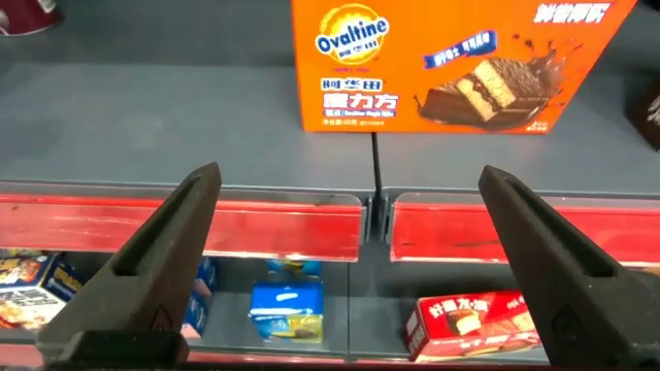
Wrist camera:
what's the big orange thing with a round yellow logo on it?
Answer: it's a box of ovaltine chocolate-coated snacks.
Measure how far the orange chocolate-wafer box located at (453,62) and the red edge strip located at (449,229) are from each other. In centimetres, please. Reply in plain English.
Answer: approx 10.3 centimetres
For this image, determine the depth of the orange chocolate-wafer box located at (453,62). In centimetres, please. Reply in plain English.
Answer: Approximately 20.4 centimetres.
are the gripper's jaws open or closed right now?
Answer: the gripper's jaws are open, with a wide gap between them.
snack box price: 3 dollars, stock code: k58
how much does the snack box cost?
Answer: 3 dollars
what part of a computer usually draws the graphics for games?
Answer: the graphics card (gpu)
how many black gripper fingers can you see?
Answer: two
